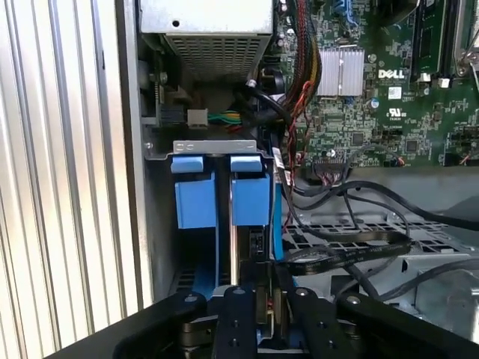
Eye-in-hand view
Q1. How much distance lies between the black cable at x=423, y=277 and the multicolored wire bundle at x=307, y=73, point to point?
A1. 17.5 centimetres

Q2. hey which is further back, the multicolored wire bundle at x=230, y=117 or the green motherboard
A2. the green motherboard

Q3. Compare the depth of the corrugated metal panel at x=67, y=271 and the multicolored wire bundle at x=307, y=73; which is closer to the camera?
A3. the multicolored wire bundle

